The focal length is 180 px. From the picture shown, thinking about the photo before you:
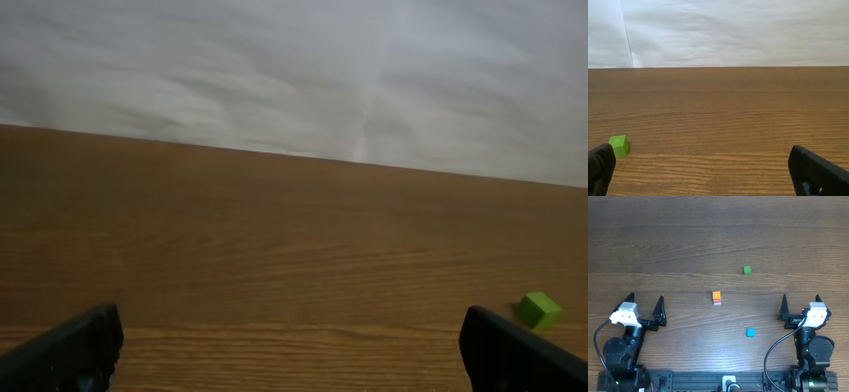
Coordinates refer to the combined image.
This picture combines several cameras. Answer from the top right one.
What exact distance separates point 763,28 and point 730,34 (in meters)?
0.105

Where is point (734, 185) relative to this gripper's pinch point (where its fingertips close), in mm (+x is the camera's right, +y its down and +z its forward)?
(32, 99, 166)

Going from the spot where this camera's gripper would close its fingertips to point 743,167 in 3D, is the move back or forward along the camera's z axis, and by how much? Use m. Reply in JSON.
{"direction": "forward", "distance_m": 0.194}

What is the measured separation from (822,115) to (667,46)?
480 mm

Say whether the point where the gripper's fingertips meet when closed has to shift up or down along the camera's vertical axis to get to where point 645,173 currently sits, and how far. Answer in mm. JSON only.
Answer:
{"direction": "down", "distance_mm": 89}

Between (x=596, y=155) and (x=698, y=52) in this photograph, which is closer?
(x=596, y=155)

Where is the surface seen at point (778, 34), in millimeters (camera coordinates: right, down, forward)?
(189, -202, 590)

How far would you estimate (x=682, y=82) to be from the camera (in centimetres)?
52.7

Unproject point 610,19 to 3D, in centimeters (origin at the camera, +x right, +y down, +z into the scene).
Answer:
(-33.2, -24.1, 51.3)

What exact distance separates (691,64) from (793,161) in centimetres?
56.0

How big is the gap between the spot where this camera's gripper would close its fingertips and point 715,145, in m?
0.237

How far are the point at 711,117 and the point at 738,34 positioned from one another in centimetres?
31.6

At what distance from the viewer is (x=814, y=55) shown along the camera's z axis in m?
0.643

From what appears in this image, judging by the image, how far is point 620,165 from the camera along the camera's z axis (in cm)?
27.5

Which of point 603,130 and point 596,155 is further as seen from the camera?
point 603,130

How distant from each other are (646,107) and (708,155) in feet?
0.656

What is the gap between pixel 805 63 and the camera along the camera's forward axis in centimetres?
65.7

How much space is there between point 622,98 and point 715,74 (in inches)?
11.33

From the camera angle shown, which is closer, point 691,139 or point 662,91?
point 691,139

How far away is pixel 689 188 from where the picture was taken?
0.831 ft

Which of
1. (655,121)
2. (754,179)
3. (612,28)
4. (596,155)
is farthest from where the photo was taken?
(612,28)

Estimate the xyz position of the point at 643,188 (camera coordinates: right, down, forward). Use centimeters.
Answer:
(-11.0, 13.2, 24.6)

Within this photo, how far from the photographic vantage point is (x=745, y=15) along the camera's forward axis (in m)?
0.548

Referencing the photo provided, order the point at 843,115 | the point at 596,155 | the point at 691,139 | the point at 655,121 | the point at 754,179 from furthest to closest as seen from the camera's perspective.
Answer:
1. the point at 843,115
2. the point at 655,121
3. the point at 691,139
4. the point at 754,179
5. the point at 596,155

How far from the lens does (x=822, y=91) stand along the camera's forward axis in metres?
0.519

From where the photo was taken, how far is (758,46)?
605 millimetres

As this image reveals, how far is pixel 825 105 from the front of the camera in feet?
1.497
